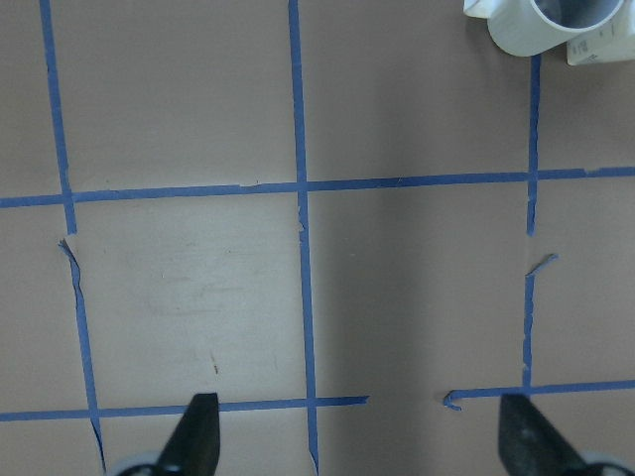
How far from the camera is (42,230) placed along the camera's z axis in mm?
477

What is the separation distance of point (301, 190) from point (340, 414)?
0.834 feet

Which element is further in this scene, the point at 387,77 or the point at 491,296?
the point at 491,296

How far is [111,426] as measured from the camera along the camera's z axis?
513 millimetres

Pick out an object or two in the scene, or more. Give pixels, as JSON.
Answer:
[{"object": "cup", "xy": [556, 24]}]

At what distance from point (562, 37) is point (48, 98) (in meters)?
0.481

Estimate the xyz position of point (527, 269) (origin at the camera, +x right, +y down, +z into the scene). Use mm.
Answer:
(221, 35, 495)

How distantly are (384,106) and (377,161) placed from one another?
55mm

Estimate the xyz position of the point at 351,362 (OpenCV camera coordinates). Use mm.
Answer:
(33, 139, 507)

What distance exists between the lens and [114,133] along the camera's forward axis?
0.463m

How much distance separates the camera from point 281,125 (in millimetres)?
466

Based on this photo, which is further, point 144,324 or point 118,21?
point 144,324

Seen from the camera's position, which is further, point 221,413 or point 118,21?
point 221,413

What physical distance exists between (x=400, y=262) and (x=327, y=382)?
0.156m

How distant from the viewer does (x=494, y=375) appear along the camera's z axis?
51.3cm

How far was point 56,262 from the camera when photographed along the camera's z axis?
483 millimetres

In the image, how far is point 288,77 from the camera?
0.459 meters

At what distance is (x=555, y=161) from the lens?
47.7 centimetres
